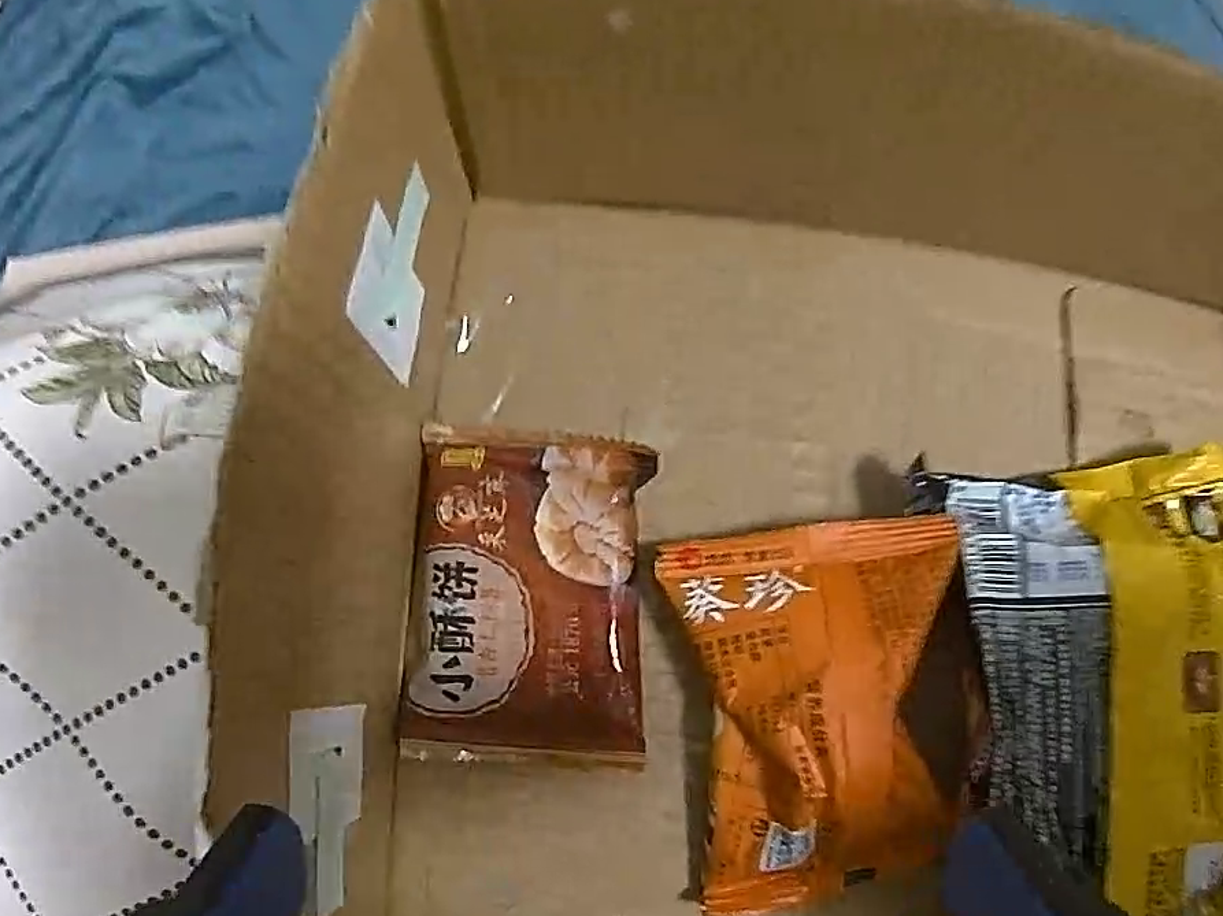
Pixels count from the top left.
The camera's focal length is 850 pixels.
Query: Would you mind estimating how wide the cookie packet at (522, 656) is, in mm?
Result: about 59mm
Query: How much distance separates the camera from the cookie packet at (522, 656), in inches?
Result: about 8.5in
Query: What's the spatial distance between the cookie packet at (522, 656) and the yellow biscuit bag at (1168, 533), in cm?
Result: about 18.5cm
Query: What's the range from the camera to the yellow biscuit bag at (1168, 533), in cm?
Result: about 20.6cm
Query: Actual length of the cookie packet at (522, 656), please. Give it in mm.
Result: about 86mm
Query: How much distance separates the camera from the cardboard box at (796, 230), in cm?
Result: about 24.8cm
